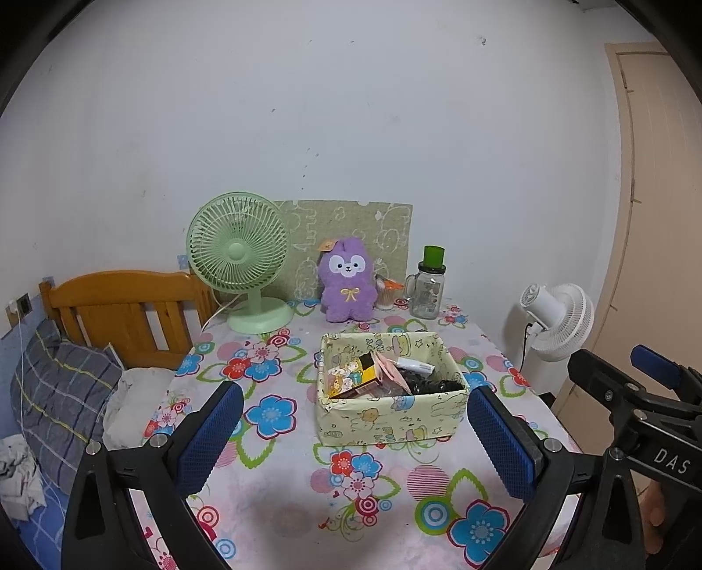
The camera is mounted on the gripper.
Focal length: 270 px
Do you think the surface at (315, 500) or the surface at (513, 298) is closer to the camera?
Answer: surface at (315, 500)
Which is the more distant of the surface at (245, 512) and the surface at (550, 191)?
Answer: surface at (550, 191)
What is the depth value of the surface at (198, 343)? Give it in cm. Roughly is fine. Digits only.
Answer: 55
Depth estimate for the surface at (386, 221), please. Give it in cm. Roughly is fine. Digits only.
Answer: 72
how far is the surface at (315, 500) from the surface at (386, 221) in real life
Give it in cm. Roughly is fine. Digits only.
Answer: 67
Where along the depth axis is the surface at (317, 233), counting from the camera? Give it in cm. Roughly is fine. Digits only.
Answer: 71
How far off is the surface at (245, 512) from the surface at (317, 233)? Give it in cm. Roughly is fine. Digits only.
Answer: 65
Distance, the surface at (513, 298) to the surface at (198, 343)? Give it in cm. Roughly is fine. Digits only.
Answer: 102
